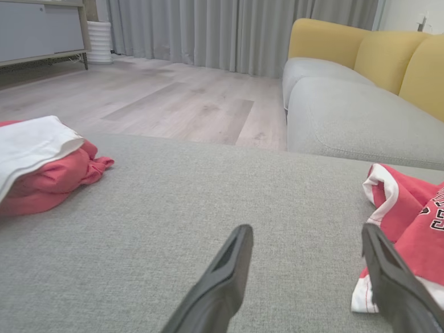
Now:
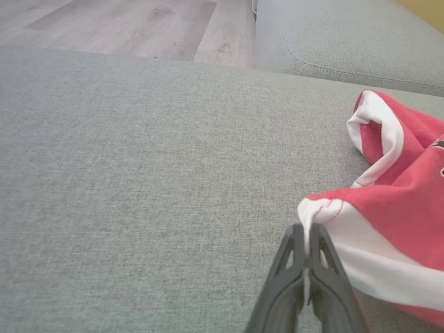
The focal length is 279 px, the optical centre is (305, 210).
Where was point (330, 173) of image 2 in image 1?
[352, 215]
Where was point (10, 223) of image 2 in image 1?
[162, 233]
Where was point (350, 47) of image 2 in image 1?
[365, 135]
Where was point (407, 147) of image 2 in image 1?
[402, 196]
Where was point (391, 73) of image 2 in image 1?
[398, 153]
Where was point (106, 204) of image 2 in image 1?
[215, 227]
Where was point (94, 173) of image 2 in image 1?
[205, 210]
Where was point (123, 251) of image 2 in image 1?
hidden
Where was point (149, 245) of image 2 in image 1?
hidden
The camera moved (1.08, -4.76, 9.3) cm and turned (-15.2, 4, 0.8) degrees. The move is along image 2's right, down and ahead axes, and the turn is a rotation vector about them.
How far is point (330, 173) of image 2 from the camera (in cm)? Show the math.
In image 1: (352, 215)
Lens distortion: small
With the camera's turn undone = (352, 215) rotated by (15.2, -4, -0.8) degrees = (333, 139)
Parallax in y = 139 - 173 = -34 px
Pixels from centre = 139 - 210 = -71 px
Depth = (focal length * move down - pixels from centre * move ahead) / parallax = (279 * (-4.76) - (-71) * 9.3) / (-34) = (-1328.04 - (-660.3)) / (-34) = -667.74 / (-34) = 19.6 cm
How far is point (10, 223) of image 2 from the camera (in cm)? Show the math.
In image 1: (162, 233)
Lens distortion: too large to triangulate
Estimated depth ~ 13.7 cm
